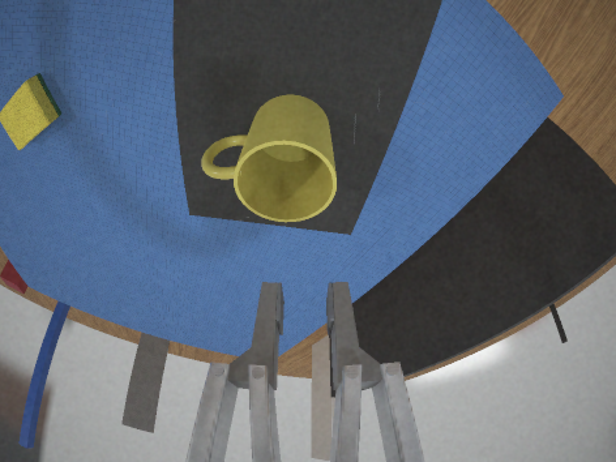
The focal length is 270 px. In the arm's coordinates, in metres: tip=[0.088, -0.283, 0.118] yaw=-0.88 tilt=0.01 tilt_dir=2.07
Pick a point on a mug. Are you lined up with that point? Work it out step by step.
Mug: at (282, 169)
Spot straight below the gripper: (306, 118)
Gap right in the image ~ -0.024 m
Gap up in the image ~ -0.050 m
Image right, in the arm's axes = (cos(yaw), sin(yaw)) = (cos(-0.88), sin(-0.88)) = (0.637, -0.771)
Image up, in the arm's axes = (-sin(yaw), cos(yaw)) = (0.771, 0.637)
Move = gap right * image right + gap up * image up = -0.024 * (0.637, -0.771) + (-0.050) * (0.771, 0.637) = (-0.054, -0.013) m
Target = tip + move = (0.088, -0.283) + (-0.054, -0.013) = (0.034, -0.296) m
Length of the move = sqrt((-0.054)**2 + (-0.013)**2) = 0.056 m
Lined up (within 0.02 m)? 0.056 >= 0.02, so no
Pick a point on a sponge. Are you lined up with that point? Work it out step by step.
Sponge: at (29, 111)
Spot straight below the gripper: (306, 118)
Gap right in the image ~ -0.321 m
Gap up in the image ~ 0.070 m
Image right, in the arm's axes = (cos(yaw), sin(yaw)) = (cos(-0.88), sin(-0.88)) = (0.637, -0.771)
Image up, in the arm's axes = (-sin(yaw), cos(yaw)) = (0.771, 0.637)
Move = gap right * image right + gap up * image up = -0.321 * (0.637, -0.771) + 0.070 * (0.771, 0.637) = (-0.151, 0.292) m
Target = tip + move = (0.088, -0.283) + (-0.151, 0.292) = (-0.063, 0.009) m
Length of the move = sqrt((-0.151)**2 + 0.292**2) = 0.329 m
Lined up (within 0.02 m)? 0.329 >= 0.02, so no
